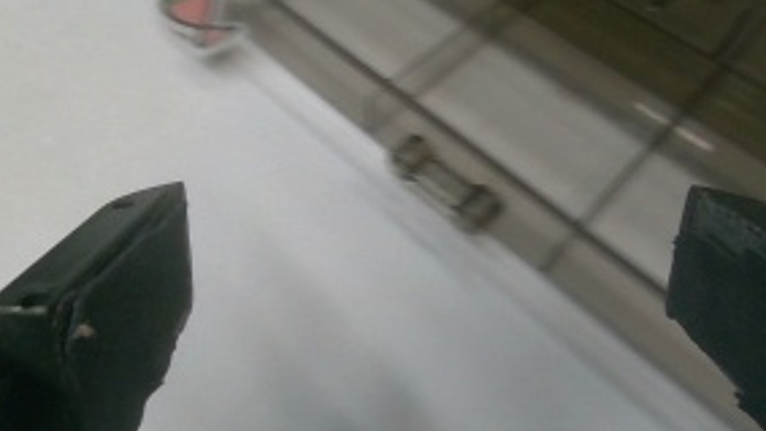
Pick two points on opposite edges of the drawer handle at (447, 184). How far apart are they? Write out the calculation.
True size: about 3.4 cm
Opposite edges: (401, 145), (489, 221)
Apparent size = sqrt((489 - 401)^2 + (221 - 145)^2) = 116 px
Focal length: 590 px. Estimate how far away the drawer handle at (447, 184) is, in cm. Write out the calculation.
Distance from the camera = focal length * true size / apparent size = 590 * 3.4 / 116 = 17.3 cm
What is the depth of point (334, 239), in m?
0.175
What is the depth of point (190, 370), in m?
0.152
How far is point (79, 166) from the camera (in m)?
0.187
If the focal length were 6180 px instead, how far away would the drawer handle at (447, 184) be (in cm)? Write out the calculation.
Distance from the camera = focal length * true size / apparent size = 6180 * 3.4 / 116 = 181.1 cm
